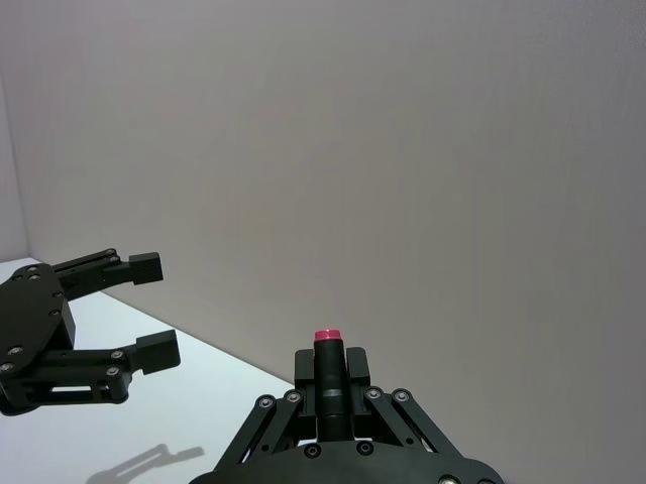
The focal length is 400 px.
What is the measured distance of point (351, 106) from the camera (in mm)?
324

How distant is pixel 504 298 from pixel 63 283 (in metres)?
0.29

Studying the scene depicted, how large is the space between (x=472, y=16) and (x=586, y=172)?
126 millimetres

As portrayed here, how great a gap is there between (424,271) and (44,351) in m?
0.26

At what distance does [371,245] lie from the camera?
34.5 cm

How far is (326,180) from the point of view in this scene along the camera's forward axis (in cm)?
35.5

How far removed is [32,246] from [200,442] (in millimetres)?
609

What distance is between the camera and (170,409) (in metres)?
0.40

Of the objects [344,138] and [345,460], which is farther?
[344,138]

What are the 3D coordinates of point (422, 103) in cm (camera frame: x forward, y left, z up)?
(29.3, -7.5, 10.3)

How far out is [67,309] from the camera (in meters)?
0.21

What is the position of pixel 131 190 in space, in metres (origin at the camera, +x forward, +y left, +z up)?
(0.524, 0.251, 0.070)

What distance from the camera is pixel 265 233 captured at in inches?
16.11

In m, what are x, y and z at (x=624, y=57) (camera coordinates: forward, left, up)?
(0.226, -0.174, 0.106)

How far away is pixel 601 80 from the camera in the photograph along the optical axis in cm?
23.4

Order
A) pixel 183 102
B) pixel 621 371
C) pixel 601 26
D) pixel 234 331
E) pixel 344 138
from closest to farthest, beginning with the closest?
1. pixel 601 26
2. pixel 621 371
3. pixel 344 138
4. pixel 183 102
5. pixel 234 331

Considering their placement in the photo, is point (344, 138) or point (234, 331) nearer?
point (344, 138)

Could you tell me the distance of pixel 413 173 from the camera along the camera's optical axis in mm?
310

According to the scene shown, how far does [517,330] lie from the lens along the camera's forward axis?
0.29 meters

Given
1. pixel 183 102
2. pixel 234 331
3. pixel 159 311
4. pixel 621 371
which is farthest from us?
pixel 159 311

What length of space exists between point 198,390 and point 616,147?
0.42m

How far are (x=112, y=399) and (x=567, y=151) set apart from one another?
11.53 inches

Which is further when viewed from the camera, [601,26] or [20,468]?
[20,468]
